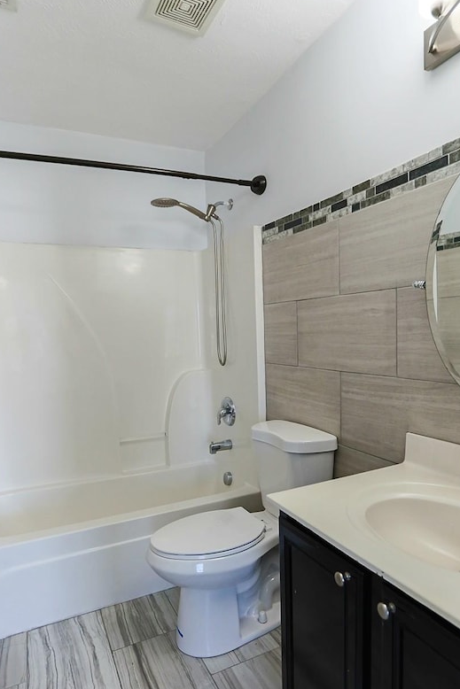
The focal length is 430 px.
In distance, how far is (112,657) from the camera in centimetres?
166

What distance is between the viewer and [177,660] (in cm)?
163

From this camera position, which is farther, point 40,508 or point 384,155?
point 40,508

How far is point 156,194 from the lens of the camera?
289cm

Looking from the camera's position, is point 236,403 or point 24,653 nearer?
point 24,653

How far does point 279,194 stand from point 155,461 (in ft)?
6.05

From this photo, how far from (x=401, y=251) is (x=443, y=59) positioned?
1.80 feet

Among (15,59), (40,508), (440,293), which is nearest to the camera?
(440,293)

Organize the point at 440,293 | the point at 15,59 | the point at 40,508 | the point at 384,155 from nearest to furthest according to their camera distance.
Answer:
the point at 440,293 → the point at 384,155 → the point at 15,59 → the point at 40,508

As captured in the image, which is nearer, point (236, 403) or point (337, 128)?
point (337, 128)

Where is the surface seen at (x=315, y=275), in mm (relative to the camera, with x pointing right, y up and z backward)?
(376, 295, -1884)

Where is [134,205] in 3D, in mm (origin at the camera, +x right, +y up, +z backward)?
(-611, 887, -2838)

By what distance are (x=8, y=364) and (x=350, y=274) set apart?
78.4 inches

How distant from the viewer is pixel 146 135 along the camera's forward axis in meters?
2.73

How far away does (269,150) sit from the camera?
2235 mm

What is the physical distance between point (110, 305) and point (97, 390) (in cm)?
54

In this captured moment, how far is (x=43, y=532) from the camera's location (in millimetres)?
1940

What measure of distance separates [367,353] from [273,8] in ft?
4.39

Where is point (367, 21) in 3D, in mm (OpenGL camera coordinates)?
(494, 1152, -1601)

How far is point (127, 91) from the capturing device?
2238mm

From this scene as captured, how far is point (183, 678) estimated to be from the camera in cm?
153

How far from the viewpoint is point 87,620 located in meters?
1.89

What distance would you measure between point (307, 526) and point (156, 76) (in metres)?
2.08
